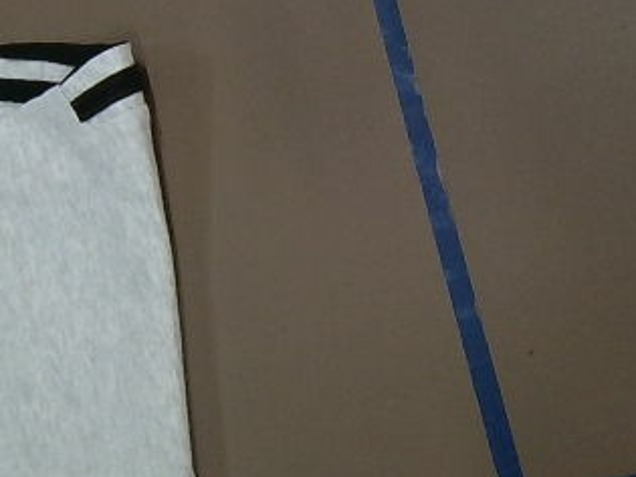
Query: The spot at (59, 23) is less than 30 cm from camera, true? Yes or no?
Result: No.
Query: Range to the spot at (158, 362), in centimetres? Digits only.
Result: 42
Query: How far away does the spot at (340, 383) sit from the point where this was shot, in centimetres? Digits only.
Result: 39
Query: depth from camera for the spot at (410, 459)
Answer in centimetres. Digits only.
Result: 38
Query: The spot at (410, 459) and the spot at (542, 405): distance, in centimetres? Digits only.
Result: 6
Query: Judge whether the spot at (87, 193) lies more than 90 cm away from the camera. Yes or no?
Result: No.
